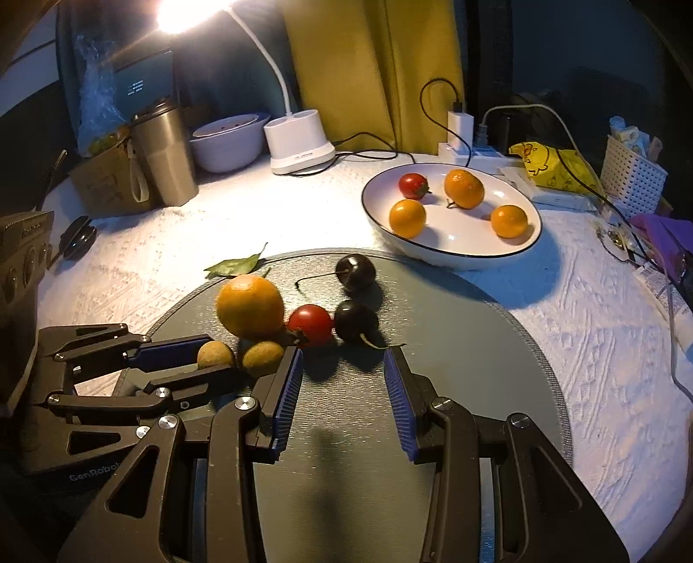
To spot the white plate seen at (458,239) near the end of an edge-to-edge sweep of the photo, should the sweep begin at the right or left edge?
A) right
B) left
B
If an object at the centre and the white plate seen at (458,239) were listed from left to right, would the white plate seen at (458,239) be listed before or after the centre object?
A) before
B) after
B
